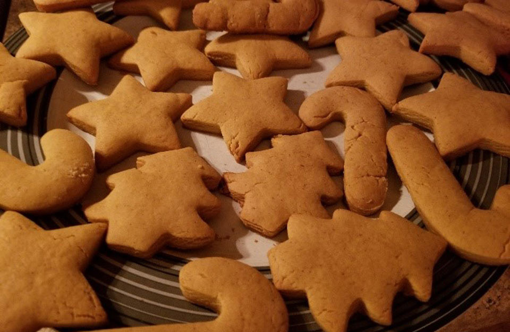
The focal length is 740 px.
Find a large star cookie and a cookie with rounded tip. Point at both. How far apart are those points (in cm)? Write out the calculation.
Large star cookie: pixel (244, 112), depth ~ 43.1 cm
Cookie with rounded tip: pixel (354, 142), depth ~ 42.6 cm
Offset in the image plane ~ 6.6 cm
Depth offset = 43.1 - 42.6 = 0.5 cm
Straight-line distance = sqrt(offset in the image plane**2 + depth offset**2) = sqrt(6.6**2 + 0.5**2) = 6.6 cm
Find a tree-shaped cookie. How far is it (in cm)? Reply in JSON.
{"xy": [159, 204], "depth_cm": 38.5}
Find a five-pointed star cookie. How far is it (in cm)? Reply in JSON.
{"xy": [131, 121], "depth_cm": 41.8}
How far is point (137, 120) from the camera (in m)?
0.418
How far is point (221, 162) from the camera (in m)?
0.426
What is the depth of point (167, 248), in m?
0.389
